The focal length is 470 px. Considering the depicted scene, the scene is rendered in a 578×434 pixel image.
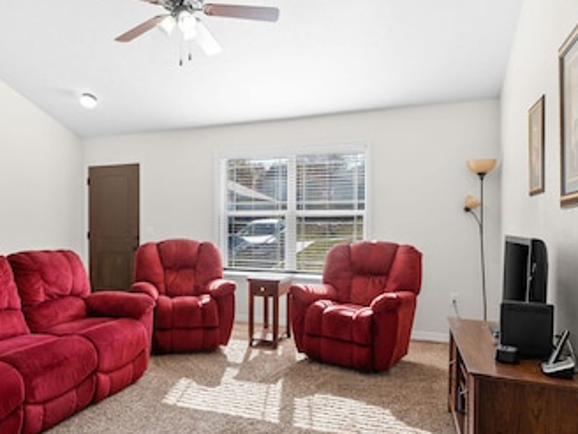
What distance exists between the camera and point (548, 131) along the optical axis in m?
2.89

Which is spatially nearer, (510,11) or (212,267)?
(510,11)

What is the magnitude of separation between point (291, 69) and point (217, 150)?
1.64 m

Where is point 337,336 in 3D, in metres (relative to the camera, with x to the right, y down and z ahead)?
(0.34, 0.92, 3.74)

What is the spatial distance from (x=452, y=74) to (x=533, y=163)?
154cm

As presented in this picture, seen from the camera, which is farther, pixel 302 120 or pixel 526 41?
pixel 302 120

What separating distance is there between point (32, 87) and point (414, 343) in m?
4.88

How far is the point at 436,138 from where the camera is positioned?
5.01 m

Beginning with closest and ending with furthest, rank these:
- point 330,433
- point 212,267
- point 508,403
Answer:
point 508,403, point 330,433, point 212,267

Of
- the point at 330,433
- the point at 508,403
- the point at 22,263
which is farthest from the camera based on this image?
the point at 22,263

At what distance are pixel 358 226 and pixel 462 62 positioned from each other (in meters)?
1.89

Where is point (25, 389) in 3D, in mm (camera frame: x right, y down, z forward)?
(-1357, 882, 2253)

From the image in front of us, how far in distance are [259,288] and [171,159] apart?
2.35 m

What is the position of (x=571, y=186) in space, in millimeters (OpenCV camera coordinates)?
(1266, -139, 2385)

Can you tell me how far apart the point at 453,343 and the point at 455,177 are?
2522 millimetres

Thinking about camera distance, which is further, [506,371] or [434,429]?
[434,429]

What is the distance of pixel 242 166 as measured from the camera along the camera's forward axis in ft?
18.7

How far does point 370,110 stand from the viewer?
5190mm

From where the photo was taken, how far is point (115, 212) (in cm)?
608

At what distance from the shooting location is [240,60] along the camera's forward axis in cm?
431

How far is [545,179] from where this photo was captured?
9.68ft

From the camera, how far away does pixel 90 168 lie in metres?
6.20

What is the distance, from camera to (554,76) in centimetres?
279
